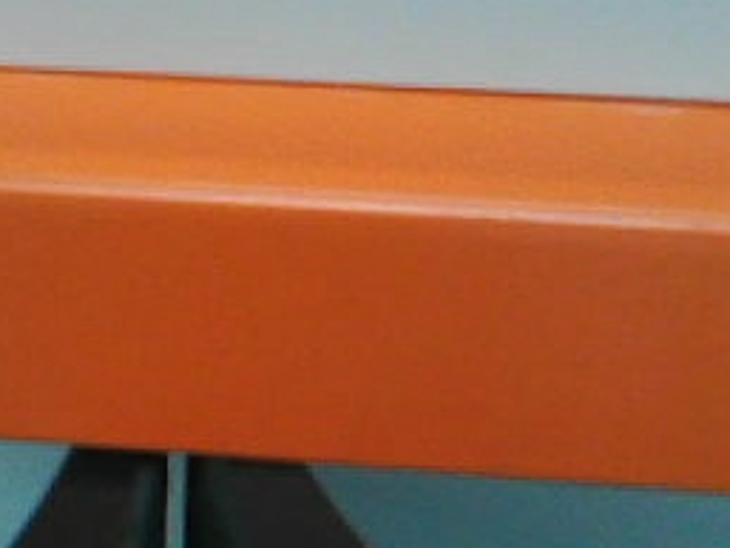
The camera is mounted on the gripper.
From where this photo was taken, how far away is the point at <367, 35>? I'd estimate 12cm.
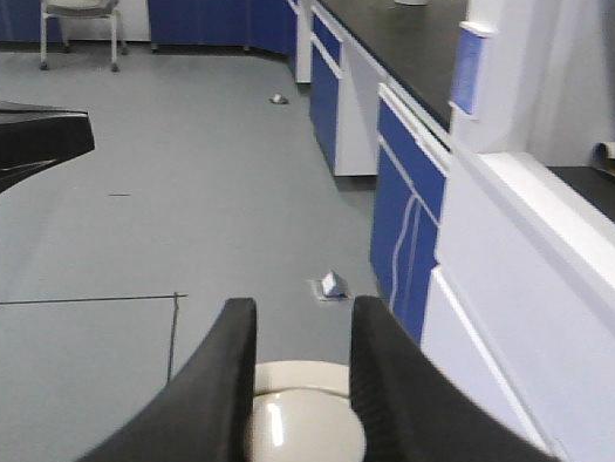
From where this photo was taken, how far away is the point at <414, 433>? I'd estimate 7cm.
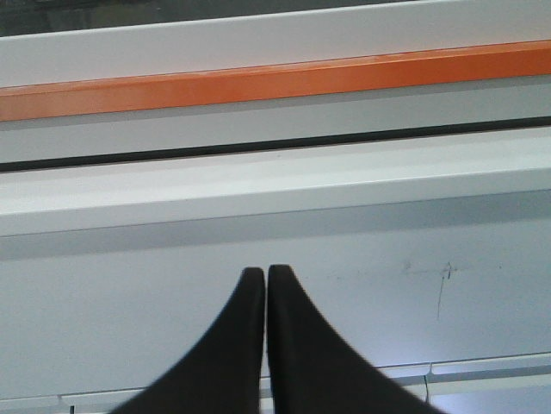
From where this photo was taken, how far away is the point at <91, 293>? I'd estimate 37cm.
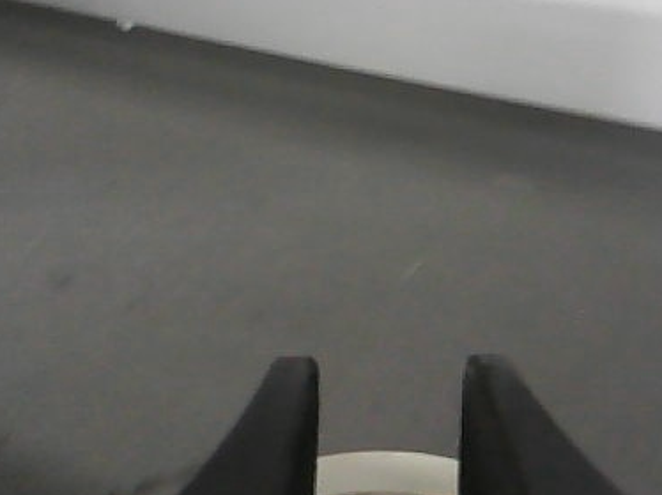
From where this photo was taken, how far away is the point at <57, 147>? I'd estimate 69cm.
